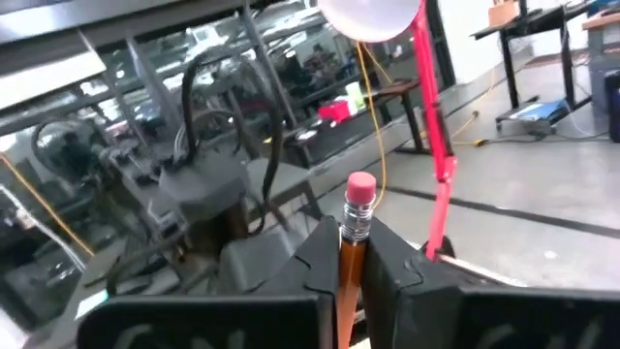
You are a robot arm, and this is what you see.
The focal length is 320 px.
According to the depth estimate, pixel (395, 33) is 0.34 metres from the camera.
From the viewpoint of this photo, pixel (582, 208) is 1.81 metres away.
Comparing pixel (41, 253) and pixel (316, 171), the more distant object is pixel (316, 171).
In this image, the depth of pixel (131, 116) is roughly 3.09 metres.
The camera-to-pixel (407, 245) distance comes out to 0.08 metres.
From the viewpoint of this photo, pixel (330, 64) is 3.94 metres away.
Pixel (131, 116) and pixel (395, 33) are 3.38 metres apart.
